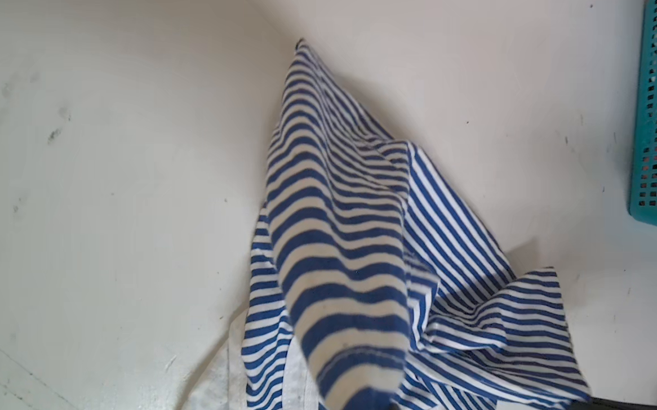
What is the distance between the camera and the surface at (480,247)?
34.9 centimetres

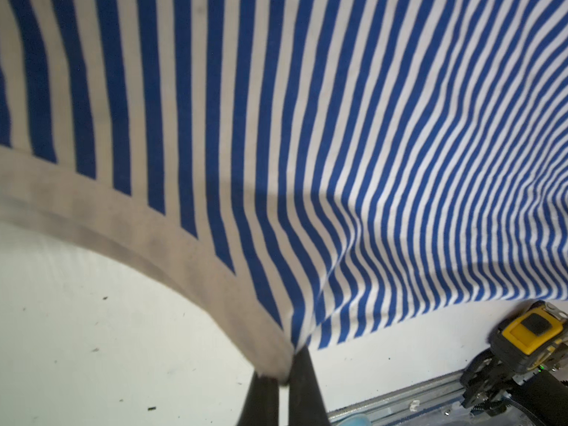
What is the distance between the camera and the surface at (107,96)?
8.0 centimetres

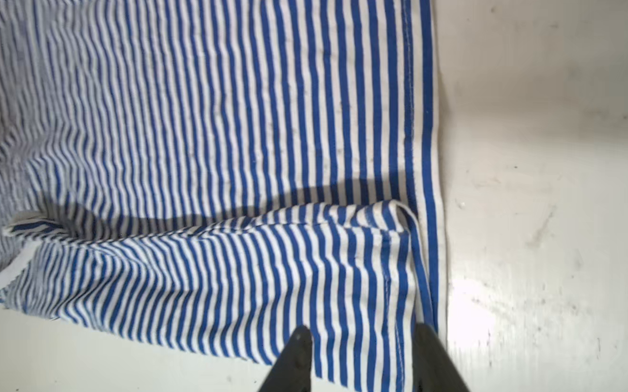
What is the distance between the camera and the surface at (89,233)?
30.0 centimetres

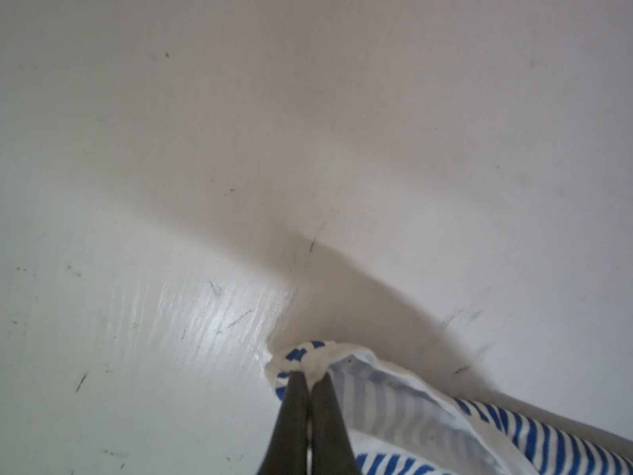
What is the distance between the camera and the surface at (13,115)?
9.4 centimetres

